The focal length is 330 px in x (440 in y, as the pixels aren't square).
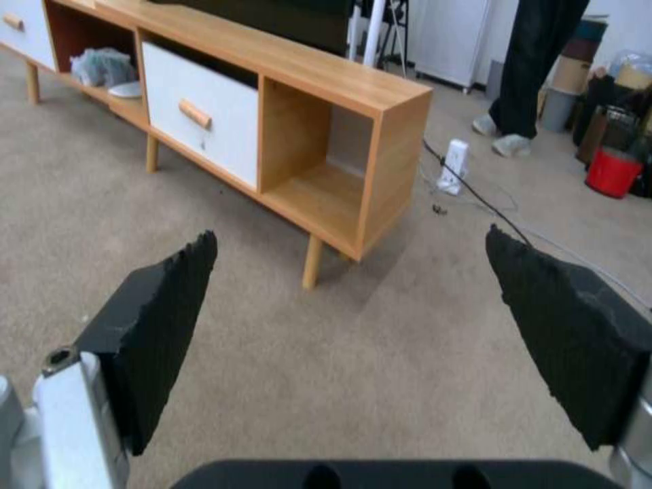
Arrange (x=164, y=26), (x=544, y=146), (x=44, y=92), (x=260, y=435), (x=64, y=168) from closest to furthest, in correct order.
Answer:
(x=260, y=435) → (x=164, y=26) → (x=64, y=168) → (x=44, y=92) → (x=544, y=146)

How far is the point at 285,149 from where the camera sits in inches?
33.76

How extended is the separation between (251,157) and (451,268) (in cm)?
65.3

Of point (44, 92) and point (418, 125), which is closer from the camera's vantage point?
point (418, 125)

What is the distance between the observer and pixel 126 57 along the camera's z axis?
3.992 feet

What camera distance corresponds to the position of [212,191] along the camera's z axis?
3.705 feet

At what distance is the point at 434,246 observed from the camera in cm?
110.4

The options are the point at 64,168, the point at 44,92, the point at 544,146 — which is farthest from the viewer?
the point at 544,146

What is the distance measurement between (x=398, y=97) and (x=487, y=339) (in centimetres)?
50.8

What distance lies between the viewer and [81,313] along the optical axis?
697mm

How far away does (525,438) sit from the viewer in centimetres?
65.3

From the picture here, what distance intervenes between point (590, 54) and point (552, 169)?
1.118m

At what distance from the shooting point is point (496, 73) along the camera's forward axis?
3047 mm

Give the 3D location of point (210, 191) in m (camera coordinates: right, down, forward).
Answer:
(-0.395, -0.133, 1.127)

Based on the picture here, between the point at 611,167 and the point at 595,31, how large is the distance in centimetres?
122.7

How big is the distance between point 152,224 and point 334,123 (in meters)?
0.575

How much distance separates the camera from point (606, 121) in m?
1.934

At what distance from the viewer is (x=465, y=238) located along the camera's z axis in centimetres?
117.2

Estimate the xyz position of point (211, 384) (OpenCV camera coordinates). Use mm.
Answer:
(-220, 202, 633)

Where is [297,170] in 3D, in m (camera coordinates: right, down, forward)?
(-0.081, -0.155, 0.927)

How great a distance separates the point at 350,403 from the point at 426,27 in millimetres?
3169

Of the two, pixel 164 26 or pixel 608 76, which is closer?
pixel 164 26
